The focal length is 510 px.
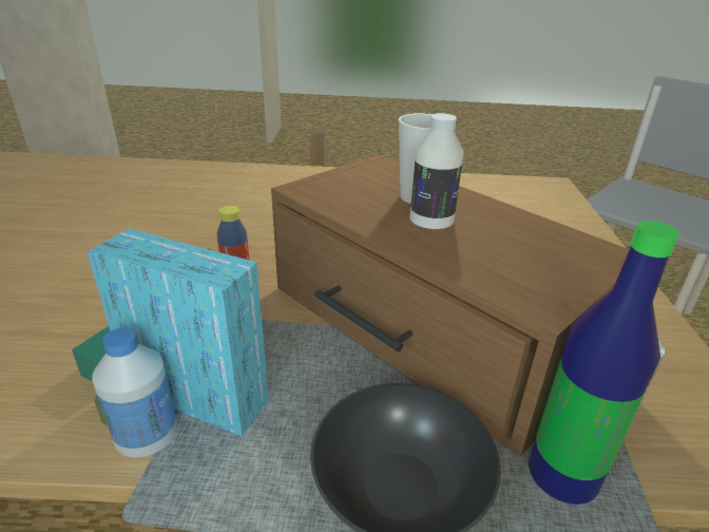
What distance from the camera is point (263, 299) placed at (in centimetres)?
81.2

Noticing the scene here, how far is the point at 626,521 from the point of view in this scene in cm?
50.1

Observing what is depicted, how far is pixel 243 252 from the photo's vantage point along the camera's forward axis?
814 millimetres

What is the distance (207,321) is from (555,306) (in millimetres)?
352

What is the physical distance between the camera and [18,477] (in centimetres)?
53.6

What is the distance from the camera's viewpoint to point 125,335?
1.685 feet

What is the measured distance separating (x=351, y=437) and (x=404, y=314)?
0.502 feet

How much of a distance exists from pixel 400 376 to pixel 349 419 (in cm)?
12.9

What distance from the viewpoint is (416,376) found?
0.631 metres

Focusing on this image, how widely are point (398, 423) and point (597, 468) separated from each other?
0.683 feet

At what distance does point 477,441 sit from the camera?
53.1 centimetres

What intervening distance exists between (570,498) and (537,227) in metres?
0.326

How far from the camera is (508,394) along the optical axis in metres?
0.528

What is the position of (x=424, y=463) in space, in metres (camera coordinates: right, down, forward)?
(0.077, 0.216, 0.551)

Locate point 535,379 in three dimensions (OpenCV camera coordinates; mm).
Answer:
(184, 115, 509)

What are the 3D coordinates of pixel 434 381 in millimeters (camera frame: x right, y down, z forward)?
(97, 140, 609)

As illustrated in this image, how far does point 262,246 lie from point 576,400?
64.3 cm

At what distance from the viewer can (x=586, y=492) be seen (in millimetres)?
507
